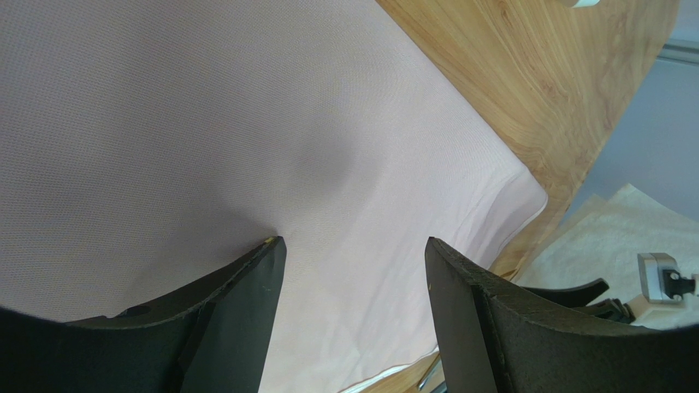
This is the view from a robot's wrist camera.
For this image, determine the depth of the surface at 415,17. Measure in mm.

149 mm.

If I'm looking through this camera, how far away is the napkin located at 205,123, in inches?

4.2 in.

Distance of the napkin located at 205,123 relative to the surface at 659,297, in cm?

39.0 cm.

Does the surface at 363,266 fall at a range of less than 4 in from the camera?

Nope.

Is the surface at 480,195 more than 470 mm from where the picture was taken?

Nope.

